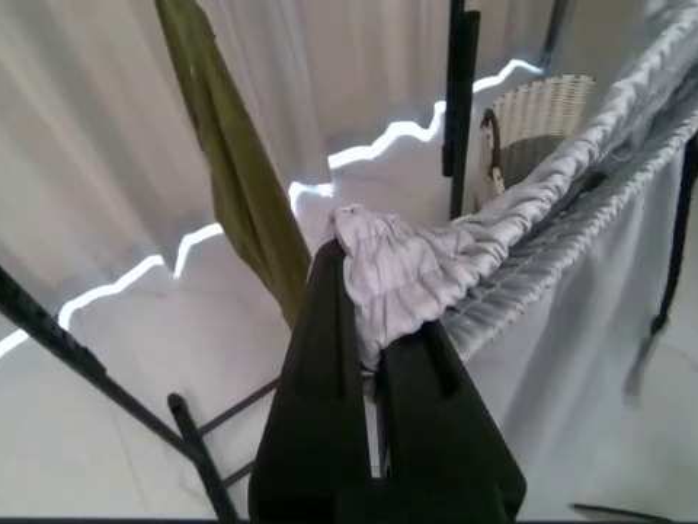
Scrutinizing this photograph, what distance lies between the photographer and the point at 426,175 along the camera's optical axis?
5.216 feet

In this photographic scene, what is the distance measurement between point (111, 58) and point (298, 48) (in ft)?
1.59

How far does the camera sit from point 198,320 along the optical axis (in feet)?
4.29

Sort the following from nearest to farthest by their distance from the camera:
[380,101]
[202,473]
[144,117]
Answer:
[202,473]
[144,117]
[380,101]

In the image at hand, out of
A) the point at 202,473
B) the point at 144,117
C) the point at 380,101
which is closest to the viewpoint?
the point at 202,473

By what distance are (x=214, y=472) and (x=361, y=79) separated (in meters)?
1.22

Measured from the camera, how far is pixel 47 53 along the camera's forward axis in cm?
100.0

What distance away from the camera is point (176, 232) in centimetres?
148.3

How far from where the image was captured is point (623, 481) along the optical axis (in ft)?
3.15

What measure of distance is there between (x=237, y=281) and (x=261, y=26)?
70.5 cm

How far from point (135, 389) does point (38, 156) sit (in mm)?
641

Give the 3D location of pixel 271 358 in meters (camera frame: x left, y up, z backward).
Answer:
(0.201, -0.249, -1.201)

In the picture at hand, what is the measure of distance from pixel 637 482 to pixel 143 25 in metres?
1.46

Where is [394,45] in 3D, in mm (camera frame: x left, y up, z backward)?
(-145, 695, -1526)

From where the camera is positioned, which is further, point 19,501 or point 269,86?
point 269,86

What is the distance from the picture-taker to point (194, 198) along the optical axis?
146.0 cm

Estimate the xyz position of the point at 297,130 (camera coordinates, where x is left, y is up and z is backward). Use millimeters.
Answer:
(162, 408, -1456)

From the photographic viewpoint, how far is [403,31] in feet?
4.93

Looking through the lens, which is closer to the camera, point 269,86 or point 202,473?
point 202,473

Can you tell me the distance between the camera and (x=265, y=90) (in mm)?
1333

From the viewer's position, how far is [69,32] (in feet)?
3.30

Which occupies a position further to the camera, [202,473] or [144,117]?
[144,117]

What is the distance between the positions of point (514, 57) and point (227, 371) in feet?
5.32
